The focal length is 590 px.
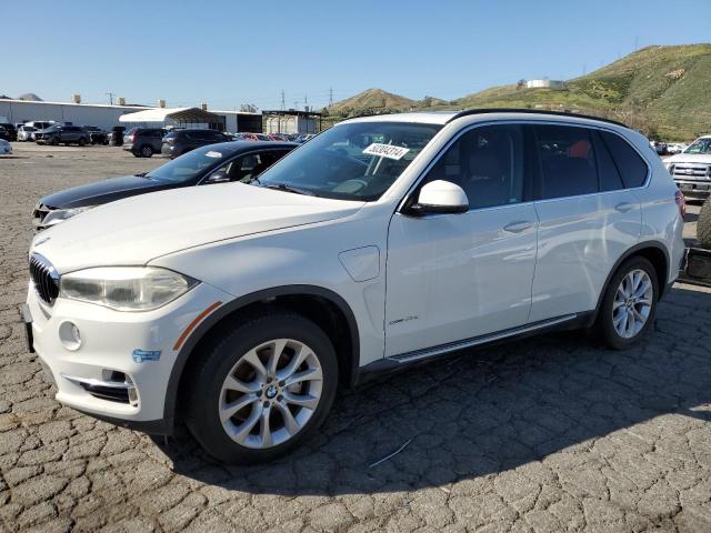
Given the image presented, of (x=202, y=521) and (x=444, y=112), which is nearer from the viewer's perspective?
(x=202, y=521)

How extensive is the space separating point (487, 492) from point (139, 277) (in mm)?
1940

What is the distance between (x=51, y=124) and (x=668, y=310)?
168 feet

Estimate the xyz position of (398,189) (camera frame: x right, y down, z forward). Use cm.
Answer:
(24, -44, 336)

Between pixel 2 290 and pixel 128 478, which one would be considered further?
pixel 2 290

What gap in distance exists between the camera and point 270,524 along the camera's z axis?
260cm

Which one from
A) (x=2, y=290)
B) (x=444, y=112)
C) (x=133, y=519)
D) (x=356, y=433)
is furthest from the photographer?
(x=2, y=290)

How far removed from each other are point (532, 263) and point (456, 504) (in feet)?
5.63

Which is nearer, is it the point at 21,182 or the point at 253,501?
the point at 253,501

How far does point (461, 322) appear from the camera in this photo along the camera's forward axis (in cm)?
359

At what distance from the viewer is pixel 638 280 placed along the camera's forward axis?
474 centimetres

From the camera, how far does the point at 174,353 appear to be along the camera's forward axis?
8.61 feet

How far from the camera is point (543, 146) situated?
4094 millimetres

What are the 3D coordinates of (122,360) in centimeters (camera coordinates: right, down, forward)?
(-103, 41, 260)

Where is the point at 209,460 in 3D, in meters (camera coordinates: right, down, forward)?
(-0.76, 1.01, 3.07)

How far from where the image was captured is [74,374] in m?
2.72

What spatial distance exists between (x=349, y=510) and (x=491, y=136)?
246cm

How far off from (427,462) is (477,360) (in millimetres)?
1532

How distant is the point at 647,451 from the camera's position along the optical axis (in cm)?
332

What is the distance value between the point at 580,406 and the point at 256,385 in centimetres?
219

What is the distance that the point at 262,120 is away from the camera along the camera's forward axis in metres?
70.8

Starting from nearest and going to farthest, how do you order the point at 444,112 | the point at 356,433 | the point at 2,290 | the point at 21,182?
the point at 356,433 → the point at 444,112 → the point at 2,290 → the point at 21,182

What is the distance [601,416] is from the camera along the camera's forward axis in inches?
146
